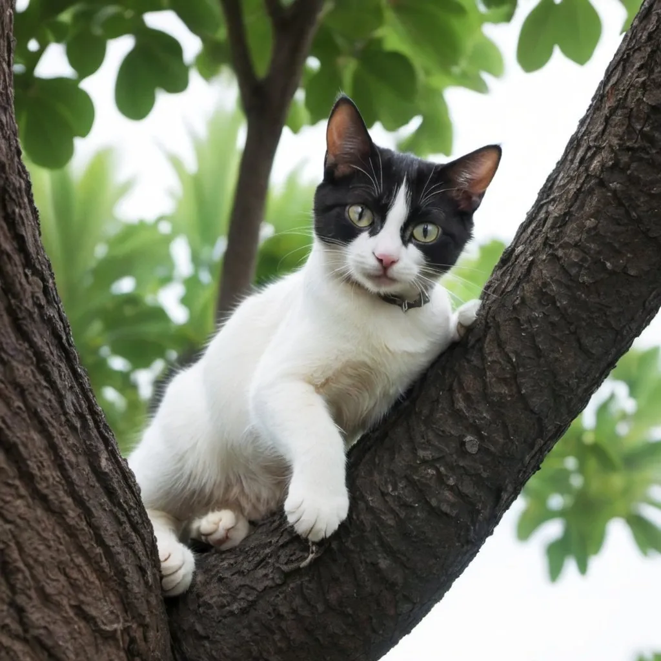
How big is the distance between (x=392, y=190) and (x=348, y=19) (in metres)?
0.81

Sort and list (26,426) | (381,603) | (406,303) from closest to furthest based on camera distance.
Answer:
(26,426)
(381,603)
(406,303)

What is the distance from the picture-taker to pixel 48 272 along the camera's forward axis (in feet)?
4.61

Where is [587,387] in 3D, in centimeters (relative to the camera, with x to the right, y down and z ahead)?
(52, 12, 158)

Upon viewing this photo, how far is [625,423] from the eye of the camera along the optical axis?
3.24 m

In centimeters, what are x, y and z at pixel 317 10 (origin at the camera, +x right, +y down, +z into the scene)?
(-4, -102, 246)

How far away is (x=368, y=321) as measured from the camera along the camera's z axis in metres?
1.90

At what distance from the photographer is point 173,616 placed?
5.75 feet

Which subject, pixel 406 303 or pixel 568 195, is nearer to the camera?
pixel 568 195

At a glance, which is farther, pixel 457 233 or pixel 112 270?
pixel 112 270

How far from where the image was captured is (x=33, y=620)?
1348 millimetres

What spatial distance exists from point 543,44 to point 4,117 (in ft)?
5.07

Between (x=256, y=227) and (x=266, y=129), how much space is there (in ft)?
1.08

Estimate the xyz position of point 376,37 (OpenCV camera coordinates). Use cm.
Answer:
(15, -96, 253)

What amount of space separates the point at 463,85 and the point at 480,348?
53.2 inches

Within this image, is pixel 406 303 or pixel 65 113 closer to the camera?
pixel 406 303

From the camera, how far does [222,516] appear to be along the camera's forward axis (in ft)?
6.32

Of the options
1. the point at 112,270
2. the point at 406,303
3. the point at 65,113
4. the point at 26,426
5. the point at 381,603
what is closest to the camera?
the point at 26,426

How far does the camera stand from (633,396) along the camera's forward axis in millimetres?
3215

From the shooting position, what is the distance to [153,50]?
2389 mm

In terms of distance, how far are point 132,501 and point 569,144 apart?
1.16 m

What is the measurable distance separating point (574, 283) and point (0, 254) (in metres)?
1.05

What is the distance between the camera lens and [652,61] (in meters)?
1.41
